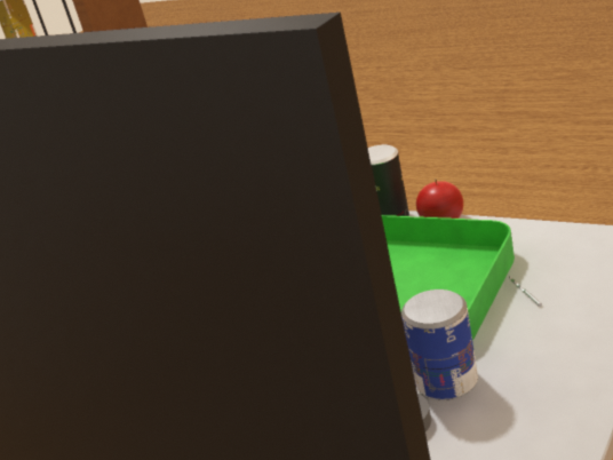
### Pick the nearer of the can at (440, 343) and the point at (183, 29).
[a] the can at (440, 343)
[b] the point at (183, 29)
[b] the point at (183, 29)

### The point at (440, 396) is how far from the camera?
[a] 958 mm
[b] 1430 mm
[a] 958 mm

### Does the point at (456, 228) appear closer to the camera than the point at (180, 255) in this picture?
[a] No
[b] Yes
[a] No

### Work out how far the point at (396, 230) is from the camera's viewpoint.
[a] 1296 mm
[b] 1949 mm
[a] 1296 mm

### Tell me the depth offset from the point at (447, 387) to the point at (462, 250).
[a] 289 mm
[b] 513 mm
[a] 289 mm

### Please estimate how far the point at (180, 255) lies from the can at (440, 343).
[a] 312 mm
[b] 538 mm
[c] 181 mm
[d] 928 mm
[b] 538 mm

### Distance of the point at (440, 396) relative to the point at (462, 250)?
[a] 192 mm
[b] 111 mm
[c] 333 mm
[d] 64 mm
[c] 333 mm

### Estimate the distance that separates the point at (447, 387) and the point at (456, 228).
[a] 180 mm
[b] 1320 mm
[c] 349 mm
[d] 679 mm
[c] 349 mm

